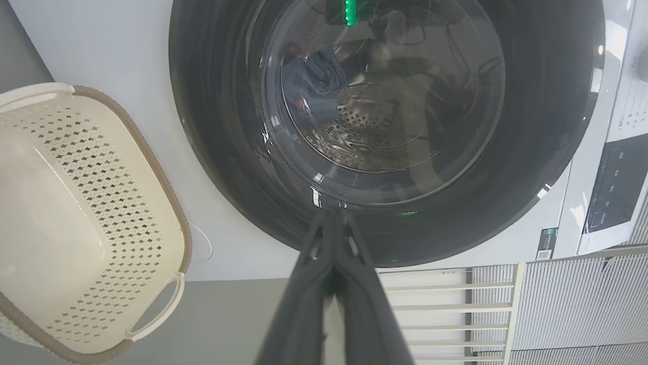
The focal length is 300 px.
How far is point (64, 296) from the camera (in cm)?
39.5
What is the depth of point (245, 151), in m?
0.393
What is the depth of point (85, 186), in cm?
43.3
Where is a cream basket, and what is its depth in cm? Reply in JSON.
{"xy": [56, 214], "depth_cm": 40.7}
